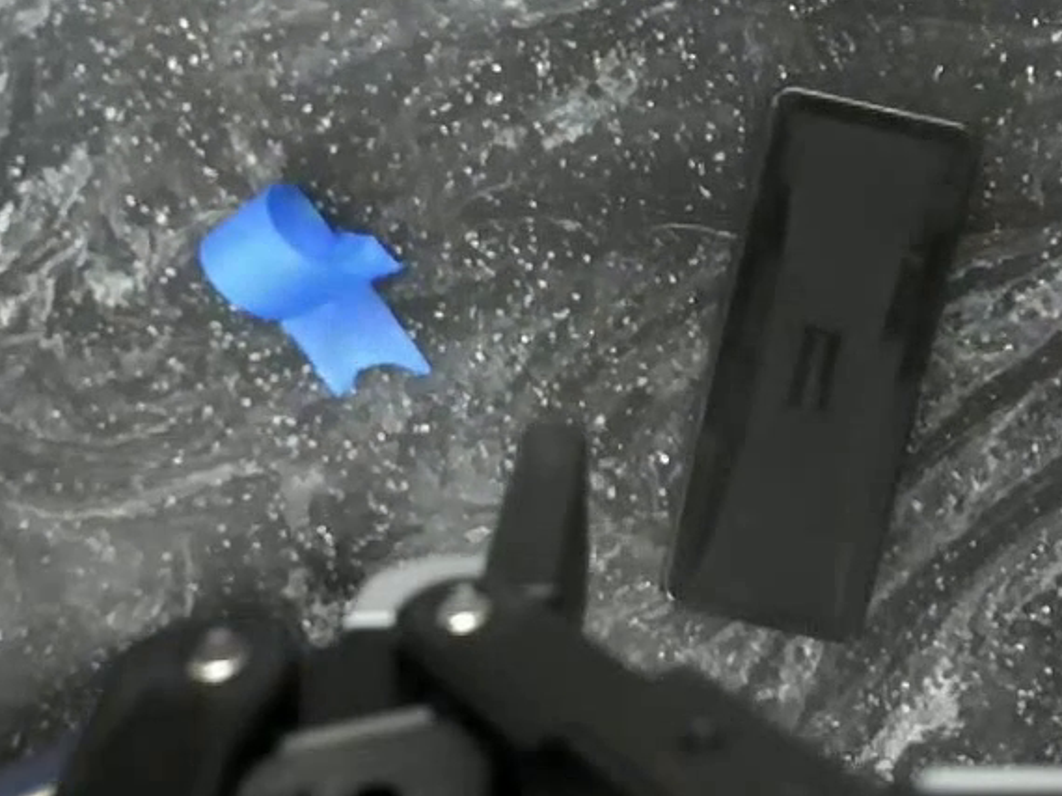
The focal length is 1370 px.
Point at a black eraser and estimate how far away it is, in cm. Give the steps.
Pixel: (863, 185)
Endpoints: (757, 620), (882, 106)
Apparent span = √((882 - 757)² + (620 - 106)²) = 529 px
Actual span ≈ 13.1 cm
Depth = focal length × actual span / apparent span = 1370 × 13.1 / 529 = 33.9 cm
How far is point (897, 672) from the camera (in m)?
0.344
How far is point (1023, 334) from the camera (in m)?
0.332
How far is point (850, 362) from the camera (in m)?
0.334
